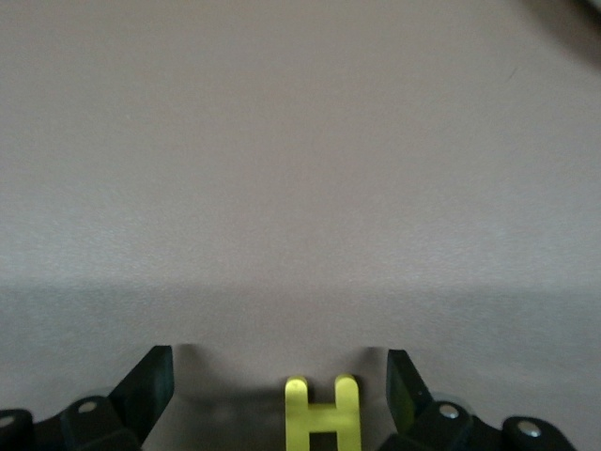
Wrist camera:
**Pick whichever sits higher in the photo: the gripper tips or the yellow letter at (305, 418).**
The gripper tips

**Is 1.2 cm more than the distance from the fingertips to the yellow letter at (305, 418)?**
Nope

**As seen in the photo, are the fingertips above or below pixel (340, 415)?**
Above

